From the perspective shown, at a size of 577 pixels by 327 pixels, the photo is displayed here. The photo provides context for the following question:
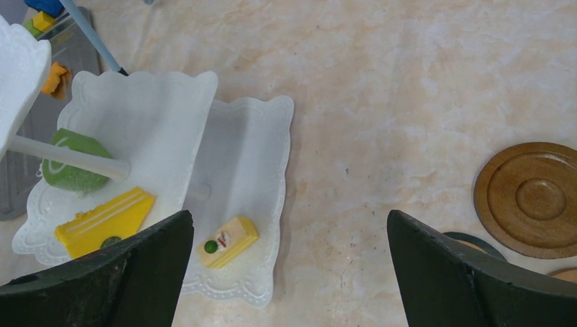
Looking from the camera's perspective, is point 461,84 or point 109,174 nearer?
point 109,174

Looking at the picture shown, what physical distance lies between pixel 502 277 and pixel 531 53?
1.203 ft

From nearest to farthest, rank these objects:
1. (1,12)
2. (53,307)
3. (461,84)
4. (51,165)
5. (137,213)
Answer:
1. (53,307)
2. (137,213)
3. (51,165)
4. (461,84)
5. (1,12)

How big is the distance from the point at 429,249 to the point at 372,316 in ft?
0.85

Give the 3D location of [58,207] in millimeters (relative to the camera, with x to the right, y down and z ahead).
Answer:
(-226, 43, 322)

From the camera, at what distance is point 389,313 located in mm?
318

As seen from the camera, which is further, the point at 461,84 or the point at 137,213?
the point at 461,84

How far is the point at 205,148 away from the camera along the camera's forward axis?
441mm

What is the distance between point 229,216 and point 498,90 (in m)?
0.34

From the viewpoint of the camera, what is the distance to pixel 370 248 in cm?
34.1

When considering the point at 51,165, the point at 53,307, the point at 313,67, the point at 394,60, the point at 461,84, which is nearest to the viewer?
the point at 53,307

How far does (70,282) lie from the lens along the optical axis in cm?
7.1

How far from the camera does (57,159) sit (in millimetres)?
261

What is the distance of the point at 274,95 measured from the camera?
43.6cm

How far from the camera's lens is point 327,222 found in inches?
14.33

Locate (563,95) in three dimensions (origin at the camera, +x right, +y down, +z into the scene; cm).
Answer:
(27.7, -6.9, 31.6)

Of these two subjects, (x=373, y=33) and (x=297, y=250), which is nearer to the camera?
(x=297, y=250)

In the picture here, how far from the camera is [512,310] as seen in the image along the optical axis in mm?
62

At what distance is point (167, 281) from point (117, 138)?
0.851 feet

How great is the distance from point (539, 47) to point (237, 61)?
366 millimetres

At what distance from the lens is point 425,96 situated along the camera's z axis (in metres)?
0.36

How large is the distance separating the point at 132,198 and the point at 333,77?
0.885 feet

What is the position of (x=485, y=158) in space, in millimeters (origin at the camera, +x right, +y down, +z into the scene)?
(203, -5, 325)
